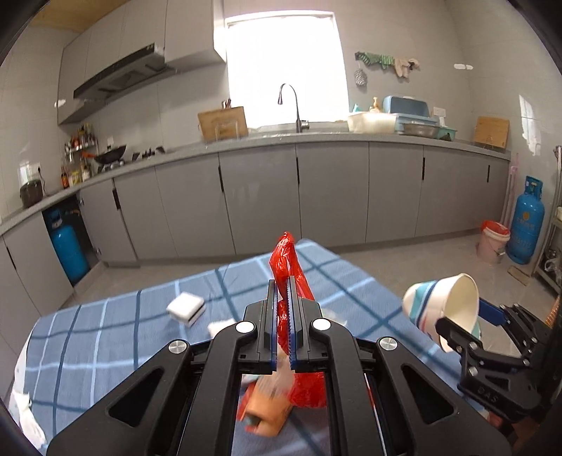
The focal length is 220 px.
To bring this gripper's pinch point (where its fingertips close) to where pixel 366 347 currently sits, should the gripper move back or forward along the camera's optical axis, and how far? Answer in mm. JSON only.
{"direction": "back", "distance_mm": 60}

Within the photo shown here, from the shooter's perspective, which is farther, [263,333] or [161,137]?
[161,137]

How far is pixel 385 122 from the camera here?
3.428 ft

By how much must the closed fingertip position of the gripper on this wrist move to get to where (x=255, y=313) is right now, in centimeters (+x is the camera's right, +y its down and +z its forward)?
(-1.0, 0.2, -4.0)

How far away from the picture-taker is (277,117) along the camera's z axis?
5.020 feet

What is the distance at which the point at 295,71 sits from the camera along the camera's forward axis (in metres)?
1.37

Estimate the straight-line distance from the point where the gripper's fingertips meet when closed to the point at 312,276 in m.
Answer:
0.35

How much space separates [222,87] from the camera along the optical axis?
1413 millimetres

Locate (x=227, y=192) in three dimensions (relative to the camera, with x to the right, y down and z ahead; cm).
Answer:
(-29.2, -21.9, 120.9)

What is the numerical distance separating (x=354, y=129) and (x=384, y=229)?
679 millimetres

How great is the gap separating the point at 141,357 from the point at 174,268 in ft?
4.15

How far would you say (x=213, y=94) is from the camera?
143.4 cm

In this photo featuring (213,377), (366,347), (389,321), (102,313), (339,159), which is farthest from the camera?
(339,159)

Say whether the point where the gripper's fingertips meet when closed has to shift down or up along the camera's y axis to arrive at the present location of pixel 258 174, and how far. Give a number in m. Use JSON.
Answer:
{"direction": "up", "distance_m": 0.341}

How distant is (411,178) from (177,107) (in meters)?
1.84

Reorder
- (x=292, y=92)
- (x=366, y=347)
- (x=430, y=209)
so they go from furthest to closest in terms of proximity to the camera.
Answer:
(x=292, y=92) > (x=430, y=209) > (x=366, y=347)

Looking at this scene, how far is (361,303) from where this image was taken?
36.8 centimetres

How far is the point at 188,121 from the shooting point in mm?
1514

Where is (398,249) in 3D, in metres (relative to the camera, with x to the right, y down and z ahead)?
(0.847, 0.139, 1.364)

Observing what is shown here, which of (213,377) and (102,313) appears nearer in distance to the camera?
(213,377)

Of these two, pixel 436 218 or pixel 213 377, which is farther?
pixel 436 218

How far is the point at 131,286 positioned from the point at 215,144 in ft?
3.71

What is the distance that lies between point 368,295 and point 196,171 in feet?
3.63

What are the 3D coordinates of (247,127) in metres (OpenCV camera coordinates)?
(-0.224, -0.754, 1.456)

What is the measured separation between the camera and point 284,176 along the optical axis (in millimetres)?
1174

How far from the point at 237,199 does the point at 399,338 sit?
110.3 cm

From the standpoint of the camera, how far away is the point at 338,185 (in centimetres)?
119.3
